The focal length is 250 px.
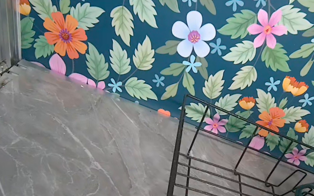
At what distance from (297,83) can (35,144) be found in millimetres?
530

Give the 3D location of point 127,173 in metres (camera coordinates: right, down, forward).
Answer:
(-0.050, 0.127, 0.451)

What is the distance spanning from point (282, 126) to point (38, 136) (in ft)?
1.73

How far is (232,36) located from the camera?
52.6 cm

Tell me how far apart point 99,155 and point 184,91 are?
0.24 meters

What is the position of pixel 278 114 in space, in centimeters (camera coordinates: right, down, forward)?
(29.8, 3.7, 58.4)

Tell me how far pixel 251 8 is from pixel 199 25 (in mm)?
107

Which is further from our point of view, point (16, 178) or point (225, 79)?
point (225, 79)

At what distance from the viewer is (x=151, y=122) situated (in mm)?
575

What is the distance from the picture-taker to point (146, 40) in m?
0.57

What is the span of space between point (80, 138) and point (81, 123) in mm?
39

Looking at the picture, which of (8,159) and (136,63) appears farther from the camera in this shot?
(136,63)

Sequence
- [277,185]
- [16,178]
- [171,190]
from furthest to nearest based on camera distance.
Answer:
1. [277,185]
2. [16,178]
3. [171,190]

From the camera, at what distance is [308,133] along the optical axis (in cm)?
59.1

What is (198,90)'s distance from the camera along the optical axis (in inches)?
23.44

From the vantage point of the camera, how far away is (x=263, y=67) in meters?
0.54

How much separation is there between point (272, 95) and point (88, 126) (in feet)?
1.33

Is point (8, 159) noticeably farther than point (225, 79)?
No

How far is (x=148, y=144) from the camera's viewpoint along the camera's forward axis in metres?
0.52

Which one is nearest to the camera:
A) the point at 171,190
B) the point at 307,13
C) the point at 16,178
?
the point at 171,190

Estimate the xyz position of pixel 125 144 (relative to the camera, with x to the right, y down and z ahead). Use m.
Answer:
(-0.058, 0.086, 0.502)

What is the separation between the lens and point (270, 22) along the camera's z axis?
19.57 inches

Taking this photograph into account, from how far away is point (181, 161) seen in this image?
507 millimetres
